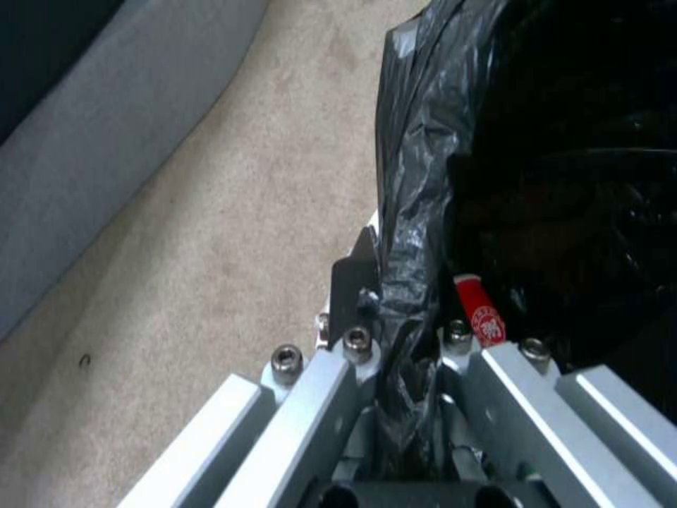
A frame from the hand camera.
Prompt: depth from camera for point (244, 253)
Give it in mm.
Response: 533mm

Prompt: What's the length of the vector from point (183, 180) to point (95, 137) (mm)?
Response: 137mm

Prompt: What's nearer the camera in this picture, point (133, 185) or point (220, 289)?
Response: Point (220, 289)

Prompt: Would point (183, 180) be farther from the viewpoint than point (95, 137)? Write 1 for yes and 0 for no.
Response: 1

